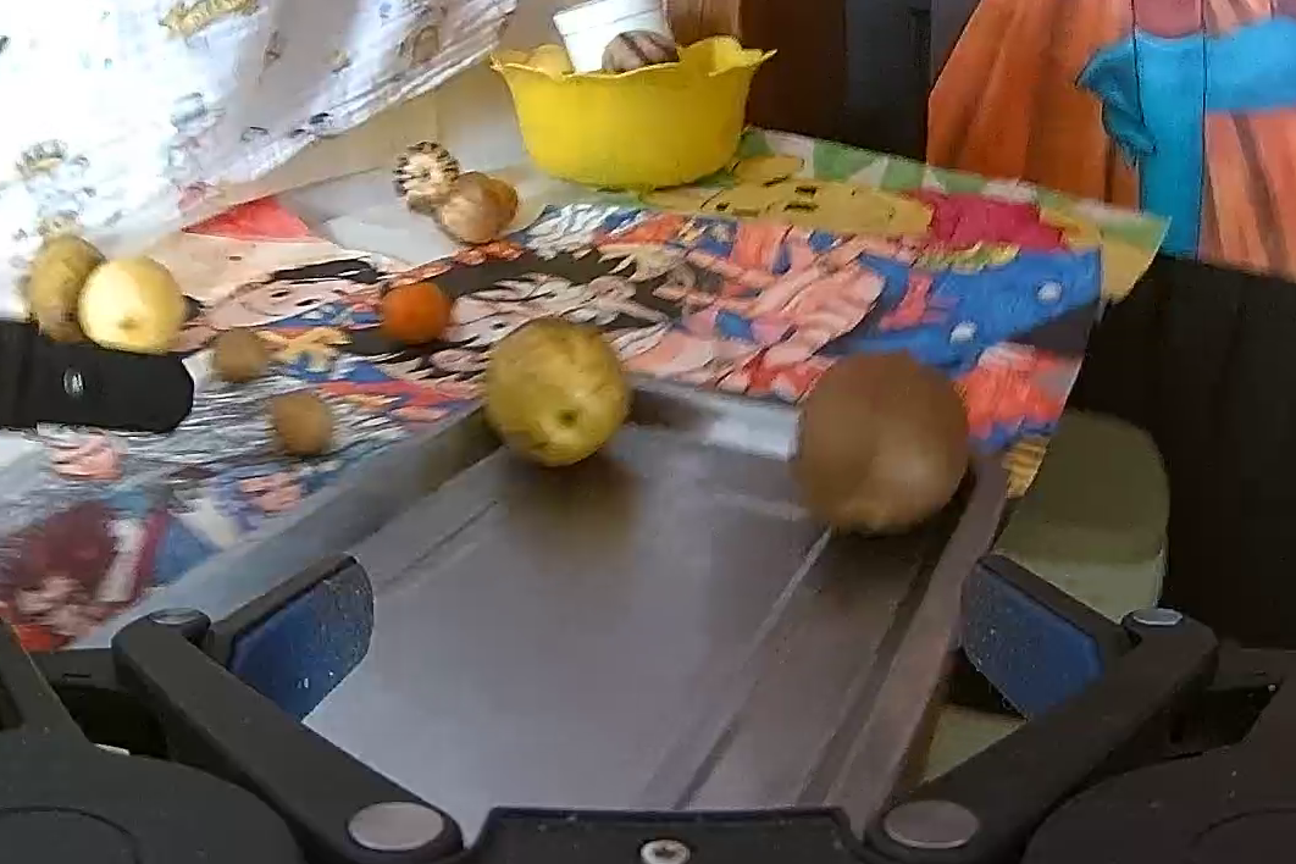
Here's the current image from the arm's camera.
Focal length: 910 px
What's the depth of the green pear seen at (x=555, y=409) in this frame? Answer in cm.
=> 30 centimeters
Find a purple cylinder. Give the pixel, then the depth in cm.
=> purple cylinder not found
Point to a metal tray, then give the depth in cm.
=> (x=655, y=624), 25 centimeters
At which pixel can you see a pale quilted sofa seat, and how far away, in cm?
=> pale quilted sofa seat not found
